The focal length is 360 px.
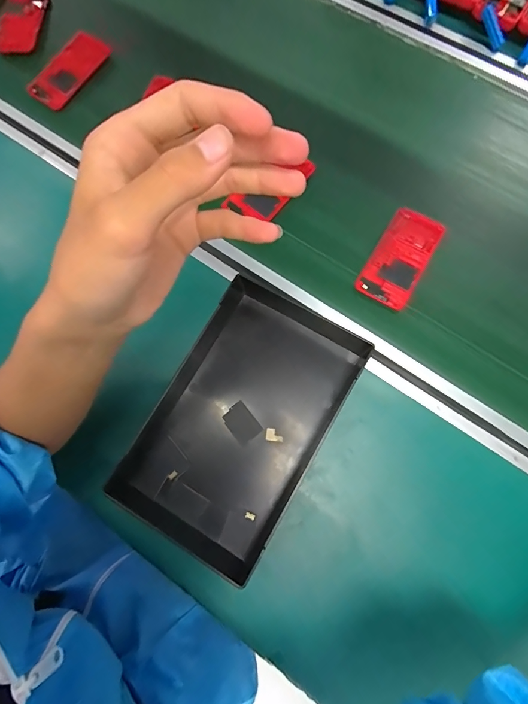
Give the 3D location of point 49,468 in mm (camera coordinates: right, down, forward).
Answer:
(-190, 103, 323)

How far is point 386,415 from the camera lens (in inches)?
15.74

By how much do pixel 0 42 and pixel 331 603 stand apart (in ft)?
2.837

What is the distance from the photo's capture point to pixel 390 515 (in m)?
0.384

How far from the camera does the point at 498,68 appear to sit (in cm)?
51.6

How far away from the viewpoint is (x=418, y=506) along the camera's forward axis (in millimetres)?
388

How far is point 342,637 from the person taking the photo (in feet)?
1.187

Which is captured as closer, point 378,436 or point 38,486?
point 38,486

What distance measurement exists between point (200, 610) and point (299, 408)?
0.273 m

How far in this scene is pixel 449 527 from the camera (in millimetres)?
386

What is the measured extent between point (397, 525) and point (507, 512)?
11.6 centimetres

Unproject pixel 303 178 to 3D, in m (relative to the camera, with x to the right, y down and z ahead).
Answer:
(0.022, -0.098, 0.205)

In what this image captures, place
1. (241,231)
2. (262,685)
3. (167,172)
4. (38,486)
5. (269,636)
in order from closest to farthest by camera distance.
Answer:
(167,172) → (241,231) → (38,486) → (269,636) → (262,685)

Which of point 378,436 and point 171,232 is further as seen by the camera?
point 378,436

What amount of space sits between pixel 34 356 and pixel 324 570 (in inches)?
13.27

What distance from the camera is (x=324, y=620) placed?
36.4 cm

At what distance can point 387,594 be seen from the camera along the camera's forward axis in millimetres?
375

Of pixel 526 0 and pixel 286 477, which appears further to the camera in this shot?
pixel 526 0

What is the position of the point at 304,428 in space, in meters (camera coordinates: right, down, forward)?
(0.044, 0.084, 0.399)

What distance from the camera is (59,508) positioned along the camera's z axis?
0.453 m

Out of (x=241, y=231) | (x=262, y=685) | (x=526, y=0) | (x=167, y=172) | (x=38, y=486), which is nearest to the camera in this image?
(x=167, y=172)

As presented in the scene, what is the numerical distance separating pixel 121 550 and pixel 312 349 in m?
0.321

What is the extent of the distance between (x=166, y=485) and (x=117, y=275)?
278 millimetres
